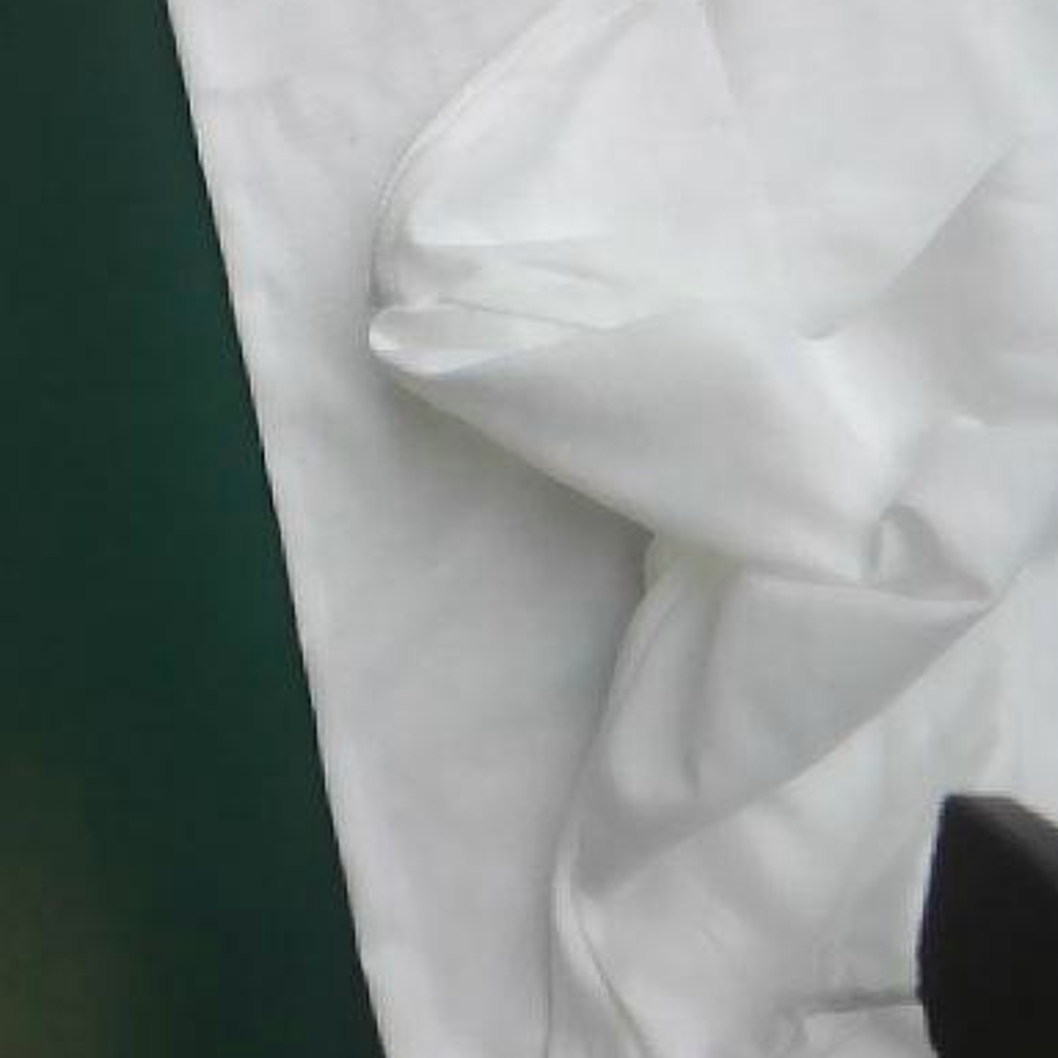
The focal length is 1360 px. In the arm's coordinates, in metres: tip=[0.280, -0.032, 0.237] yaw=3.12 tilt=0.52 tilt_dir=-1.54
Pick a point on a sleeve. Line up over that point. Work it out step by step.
Sleeve: at (772, 409)
Going straight down, the gripper lands at: (463, 810)
Offset right in the image ≈ 0.059 m
Offset up in the image ≈ 0.072 m
Image right, in the arm's axes = (cos(yaw), sin(yaw)) = (cos(3.12), sin(3.12)) = (-1.000, 0.022)
Image up, in the arm's axes = (-sin(yaw), cos(yaw)) = (-0.022, -1.000)
Move = offset right × image right + offset up × image up = 0.059 × (-1.000, 0.022) + 0.072 × (-0.022, -1.000) = (-0.061, -0.071) m
New position = tip + move = (0.280, -0.032) + (-0.061, -0.071) = (0.219, -0.103) m
Distance to move = √((-0.061)² + (-0.071)²) = 0.094 m
Already lined up (within 0.02 m)? 0.094 ≥ 0.02, so no
